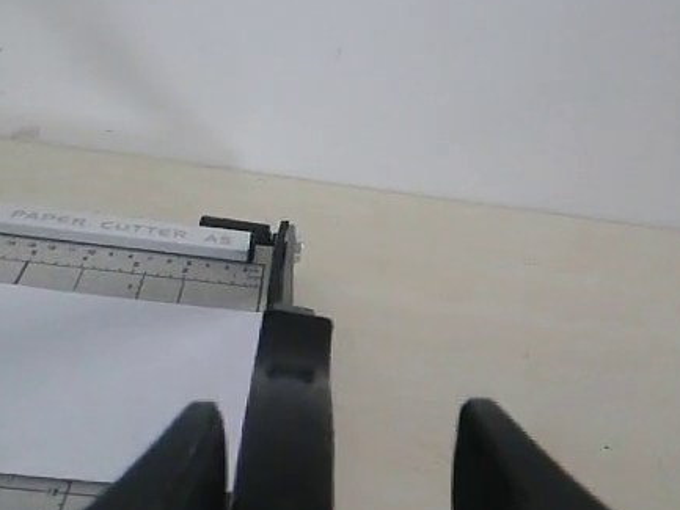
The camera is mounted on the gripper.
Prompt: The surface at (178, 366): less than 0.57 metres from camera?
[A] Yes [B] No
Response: A

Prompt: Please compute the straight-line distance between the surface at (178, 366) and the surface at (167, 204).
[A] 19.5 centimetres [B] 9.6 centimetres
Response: A

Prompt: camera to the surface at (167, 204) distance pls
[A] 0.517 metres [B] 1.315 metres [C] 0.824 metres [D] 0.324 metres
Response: A

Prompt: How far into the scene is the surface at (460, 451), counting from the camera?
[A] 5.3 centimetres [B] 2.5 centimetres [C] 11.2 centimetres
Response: C

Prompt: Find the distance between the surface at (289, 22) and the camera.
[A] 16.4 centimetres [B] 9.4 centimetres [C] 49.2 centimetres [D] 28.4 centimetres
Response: C

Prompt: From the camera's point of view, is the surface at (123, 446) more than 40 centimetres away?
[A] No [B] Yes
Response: A

